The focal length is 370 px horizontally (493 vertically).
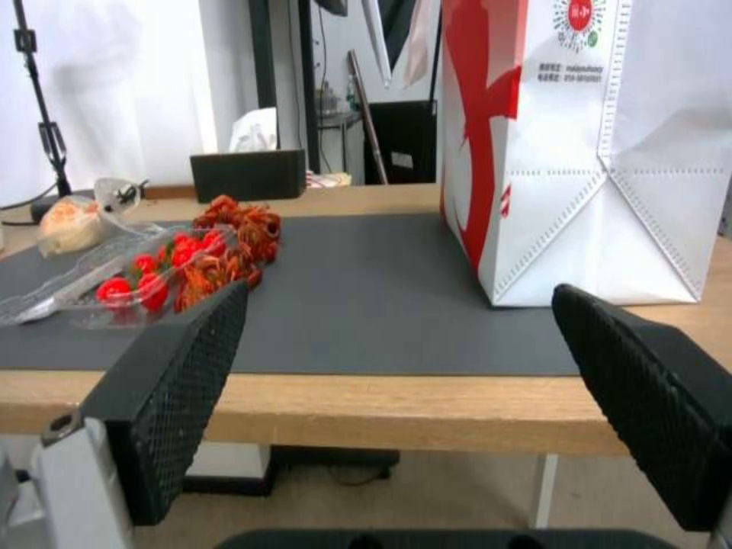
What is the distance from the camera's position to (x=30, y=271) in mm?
504

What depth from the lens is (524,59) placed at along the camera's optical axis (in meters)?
0.30

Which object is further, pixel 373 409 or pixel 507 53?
pixel 507 53

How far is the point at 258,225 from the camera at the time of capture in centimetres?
51.8

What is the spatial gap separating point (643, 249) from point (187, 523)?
1.28 meters

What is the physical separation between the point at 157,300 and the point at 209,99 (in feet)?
1.99

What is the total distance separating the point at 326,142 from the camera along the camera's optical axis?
193.2 centimetres

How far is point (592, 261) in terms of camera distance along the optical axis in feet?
1.14

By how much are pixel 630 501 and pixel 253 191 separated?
1.32m

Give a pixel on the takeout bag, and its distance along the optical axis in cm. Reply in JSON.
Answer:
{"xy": [594, 145], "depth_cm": 32.3}

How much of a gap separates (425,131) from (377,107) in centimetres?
40.6

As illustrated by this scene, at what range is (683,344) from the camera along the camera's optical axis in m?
0.09

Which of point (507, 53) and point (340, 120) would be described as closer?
point (507, 53)

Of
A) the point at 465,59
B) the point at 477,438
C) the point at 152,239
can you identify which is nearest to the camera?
the point at 477,438

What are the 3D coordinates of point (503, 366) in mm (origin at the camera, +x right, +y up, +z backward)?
(106, -54, -288)

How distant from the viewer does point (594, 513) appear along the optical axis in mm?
1127

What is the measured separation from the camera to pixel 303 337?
0.34m

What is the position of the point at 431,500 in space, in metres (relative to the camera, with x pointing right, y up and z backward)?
(0.208, -0.546, -1.186)
